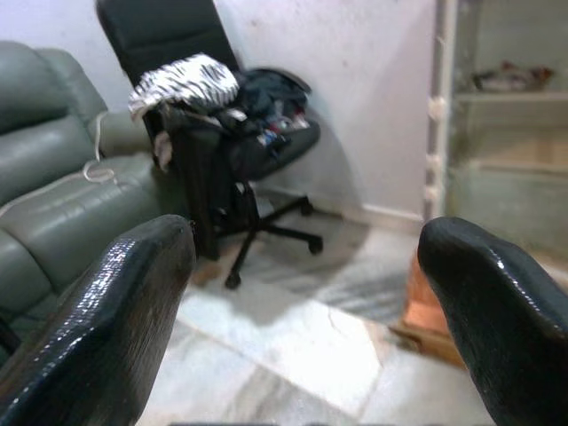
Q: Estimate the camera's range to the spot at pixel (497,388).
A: 71 mm or so.
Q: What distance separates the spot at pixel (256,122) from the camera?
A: About 1141 mm from the camera.
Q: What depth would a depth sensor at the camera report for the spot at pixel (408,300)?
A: The spot at pixel (408,300) sits about 1056 mm away.
